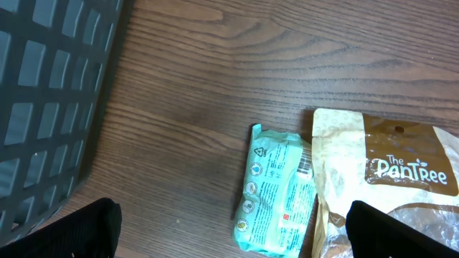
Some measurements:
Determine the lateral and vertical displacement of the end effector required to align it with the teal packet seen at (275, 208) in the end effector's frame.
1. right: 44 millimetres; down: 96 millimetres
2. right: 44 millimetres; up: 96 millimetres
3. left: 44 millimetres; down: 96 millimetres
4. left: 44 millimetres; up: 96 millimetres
1

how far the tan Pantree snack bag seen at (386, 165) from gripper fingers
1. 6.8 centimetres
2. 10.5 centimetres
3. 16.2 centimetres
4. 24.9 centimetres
3

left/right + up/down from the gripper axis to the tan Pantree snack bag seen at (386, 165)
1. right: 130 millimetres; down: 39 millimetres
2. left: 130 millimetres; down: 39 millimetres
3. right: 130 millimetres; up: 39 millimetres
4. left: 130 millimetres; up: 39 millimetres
1

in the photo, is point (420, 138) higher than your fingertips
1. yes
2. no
1

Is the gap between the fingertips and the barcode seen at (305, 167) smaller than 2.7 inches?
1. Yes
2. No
2

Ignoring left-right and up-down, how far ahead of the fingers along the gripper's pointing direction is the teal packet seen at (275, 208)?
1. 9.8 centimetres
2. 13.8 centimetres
1

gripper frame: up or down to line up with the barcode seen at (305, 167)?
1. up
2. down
2

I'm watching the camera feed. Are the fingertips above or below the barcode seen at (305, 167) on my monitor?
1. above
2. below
2

